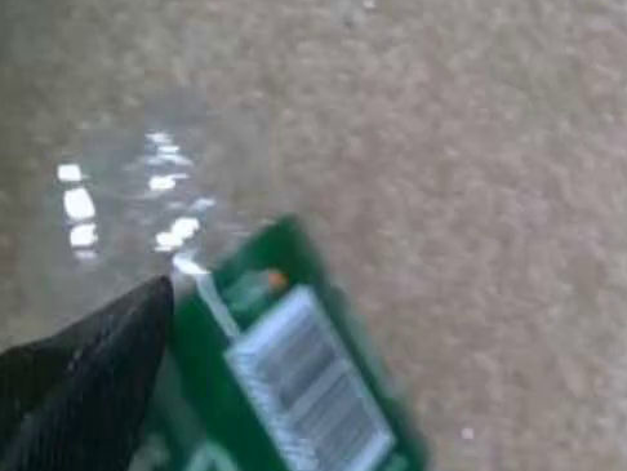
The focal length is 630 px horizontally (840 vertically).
Between the green plastic packet @ <290, 440> and the surface at <85, 403>, how far is it, in mm? Reply in plain English.
distance from the surface at <85, 403> to the green plastic packet @ <290, 440> is roughly 68 millimetres
Between the surface at <198, 121> and the surface at <390, 87>, how far is it, in mm? Reply in plain English.
distance from the surface at <390, 87> to the surface at <198, 121> is roughly 75 millimetres
Between the surface at <604, 289> and the surface at <550, 266>, how far is it, in mm? Reply in plain English.
distance from the surface at <550, 266> to the surface at <604, 289> is roughly 28 millimetres
Between the surface at <84, 275> and the surface at <61, 85>, how far is it, in mm? Reply in plain English.
distance from the surface at <61, 85> to the surface at <84, 275> is roughly 46 millimetres
